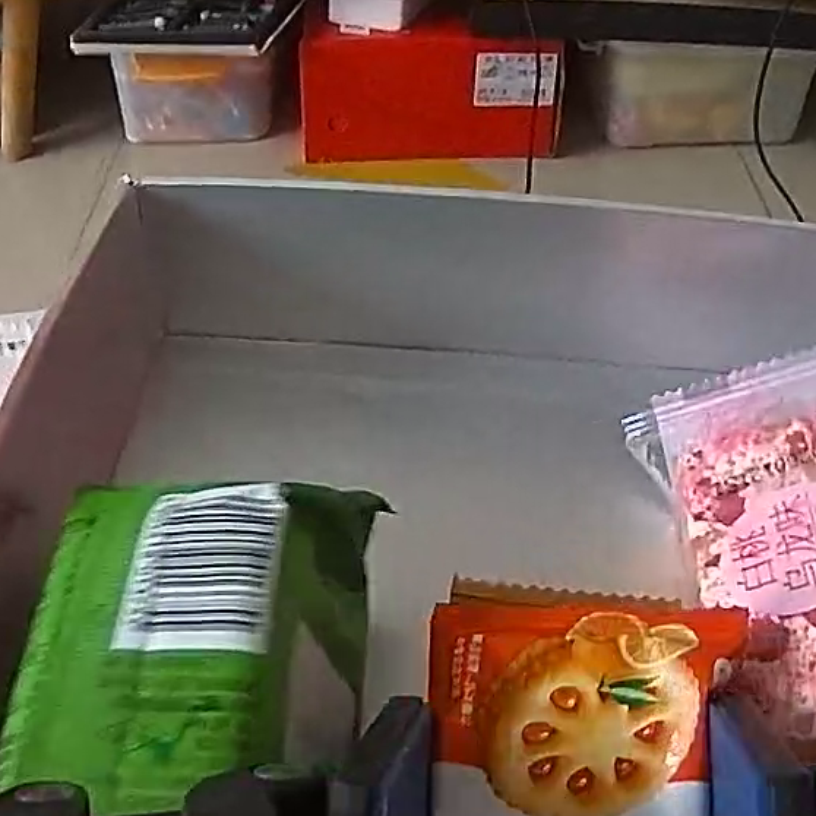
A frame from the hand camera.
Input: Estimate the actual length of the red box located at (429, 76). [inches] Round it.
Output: 9 inches
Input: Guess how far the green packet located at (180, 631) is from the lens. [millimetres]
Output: 143 millimetres
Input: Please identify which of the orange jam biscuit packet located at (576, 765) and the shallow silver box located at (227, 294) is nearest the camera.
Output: the orange jam biscuit packet
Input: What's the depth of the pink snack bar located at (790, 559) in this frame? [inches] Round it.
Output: 7 inches
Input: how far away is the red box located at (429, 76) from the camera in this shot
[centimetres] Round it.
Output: 88 centimetres
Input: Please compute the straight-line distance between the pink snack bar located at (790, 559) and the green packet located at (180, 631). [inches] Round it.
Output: 4 inches
